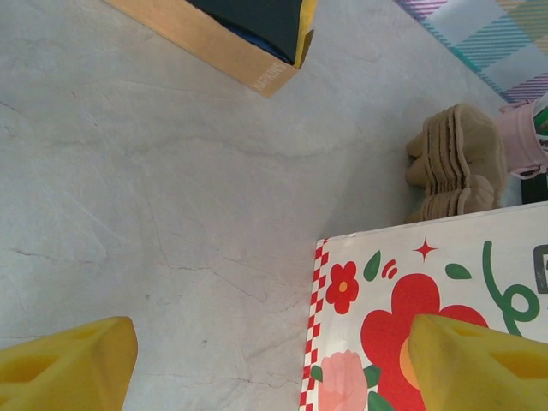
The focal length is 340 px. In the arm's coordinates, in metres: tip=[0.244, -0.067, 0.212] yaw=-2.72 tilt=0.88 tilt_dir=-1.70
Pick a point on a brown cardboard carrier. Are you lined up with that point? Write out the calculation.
Brown cardboard carrier: pixel (174, 19)
Going straight down, the gripper lands at: (130, 311)
Offset right in the picture ≈ 0.004 m
Offset up in the picture ≈ 0.235 m
Picture right, in the arm's axes = (cos(yaw), sin(yaw)) = (cos(-2.72), sin(-2.72)) = (-0.912, -0.409)
Picture up, in the arm's axes = (-sin(yaw), cos(yaw)) = (0.409, -0.912)
Move = offset right · picture right + offset up · picture up = 0.004 · (-0.912, -0.409) + 0.235 · (0.409, -0.912) = (0.092, -0.216) m
Goal = tip + move = (0.244, -0.067) + (0.092, -0.216) = (0.336, -0.283) m
Distance to move = √(0.092² + (-0.216)²) = 0.235 m
Lined up (within 0.02 m)? 0.235 ≥ 0.02, so no
